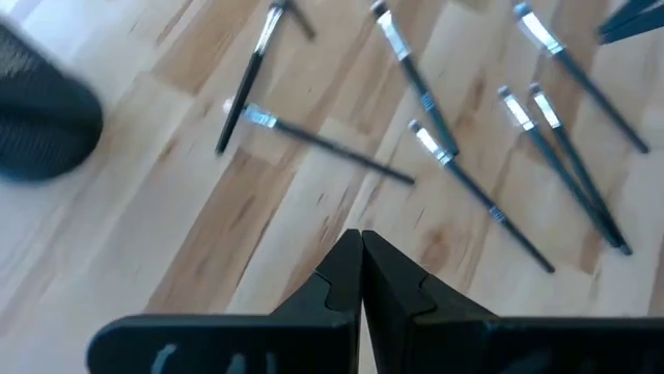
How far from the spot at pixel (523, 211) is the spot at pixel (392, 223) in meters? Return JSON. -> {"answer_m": 0.097}
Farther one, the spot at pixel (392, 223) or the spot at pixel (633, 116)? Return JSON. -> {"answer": "spot at pixel (633, 116)"}
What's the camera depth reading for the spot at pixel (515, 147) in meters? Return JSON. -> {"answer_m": 0.251}
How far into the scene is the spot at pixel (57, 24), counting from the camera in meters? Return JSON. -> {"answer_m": 0.236}
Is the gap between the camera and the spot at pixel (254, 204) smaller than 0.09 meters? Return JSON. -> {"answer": false}
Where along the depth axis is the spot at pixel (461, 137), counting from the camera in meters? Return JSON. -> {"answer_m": 0.249}
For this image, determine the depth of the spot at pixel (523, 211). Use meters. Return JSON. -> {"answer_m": 0.240}
